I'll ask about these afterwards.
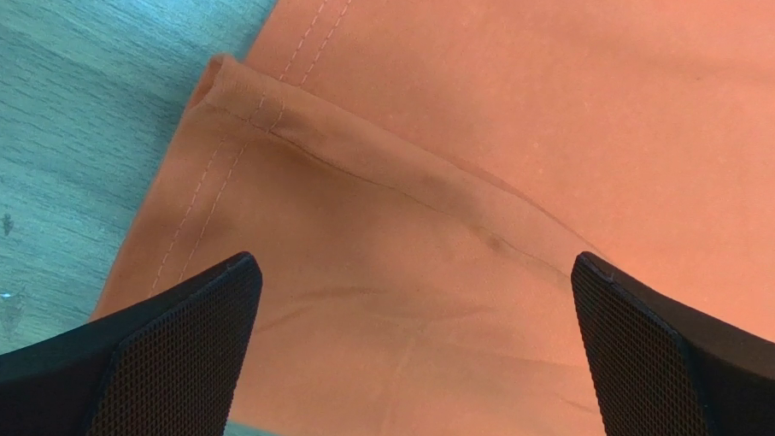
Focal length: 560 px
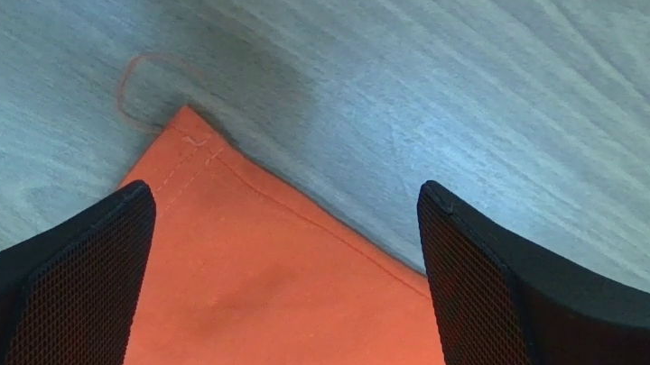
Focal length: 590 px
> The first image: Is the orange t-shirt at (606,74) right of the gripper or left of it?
Right.
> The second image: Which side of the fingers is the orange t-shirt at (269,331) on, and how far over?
Left: 0.9 cm.
